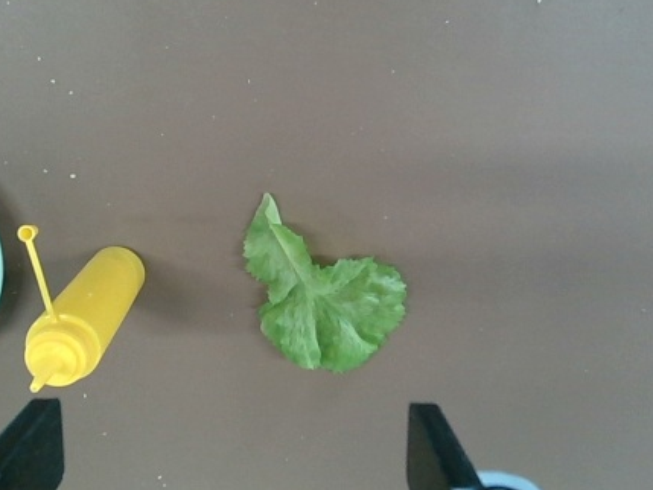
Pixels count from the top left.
The left/right displacement of the yellow plastic squeeze bottle relative to the tool tip is 11.6 cm left.
The left/right displacement of the leaf relative to the tool tip is 5.5 cm right.
The approach-axis offset between the TCP and the leaf is 33.3 cm.
The remaining forward travel before the fingers are even with the yellow plastic squeeze bottle is 18.9 cm.
